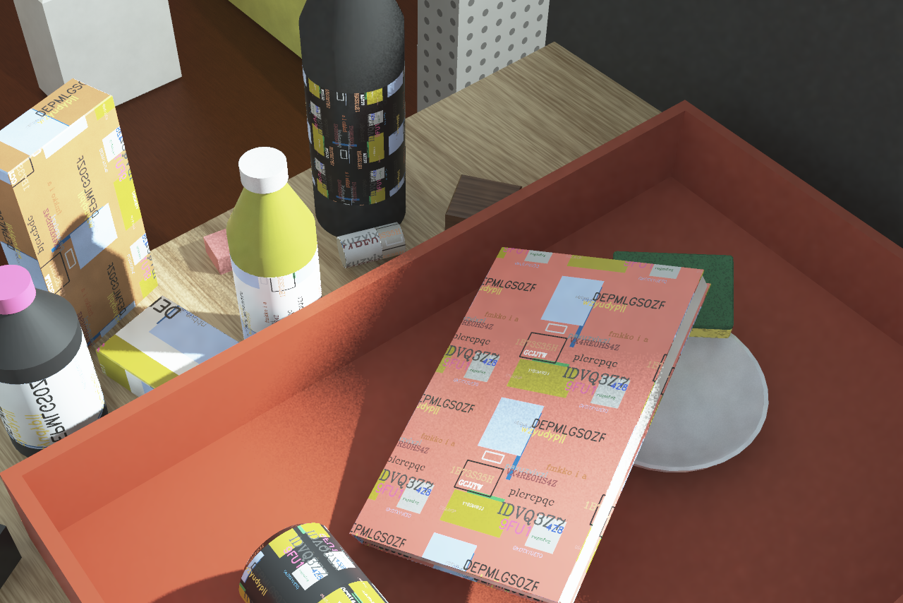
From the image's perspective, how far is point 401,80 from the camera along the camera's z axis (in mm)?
855

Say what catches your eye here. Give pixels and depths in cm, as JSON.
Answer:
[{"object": "bottle", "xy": [271, 243], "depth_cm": 74.6}, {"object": "book", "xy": [534, 421], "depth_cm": 72.9}]

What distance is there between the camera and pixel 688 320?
0.73 meters

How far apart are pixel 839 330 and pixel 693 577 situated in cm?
25.5

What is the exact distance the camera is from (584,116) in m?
1.06

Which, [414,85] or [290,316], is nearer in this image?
[290,316]

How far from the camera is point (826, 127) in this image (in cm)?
92.6

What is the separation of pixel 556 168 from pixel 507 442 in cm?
35.4

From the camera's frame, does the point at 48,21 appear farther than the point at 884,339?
Yes

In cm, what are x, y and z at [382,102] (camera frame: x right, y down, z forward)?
(-5.1, -14.6, 84.8)

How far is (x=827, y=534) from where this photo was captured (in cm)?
76.6

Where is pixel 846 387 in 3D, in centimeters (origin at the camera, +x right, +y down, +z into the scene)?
(29.1, 6.4, 85.0)

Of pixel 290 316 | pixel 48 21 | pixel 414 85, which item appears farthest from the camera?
pixel 414 85

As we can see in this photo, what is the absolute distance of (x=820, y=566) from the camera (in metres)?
0.75

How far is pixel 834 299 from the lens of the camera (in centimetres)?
90.9

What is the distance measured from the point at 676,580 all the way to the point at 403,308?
10.85 inches

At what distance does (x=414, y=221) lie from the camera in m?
0.96

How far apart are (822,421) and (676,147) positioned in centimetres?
27.4
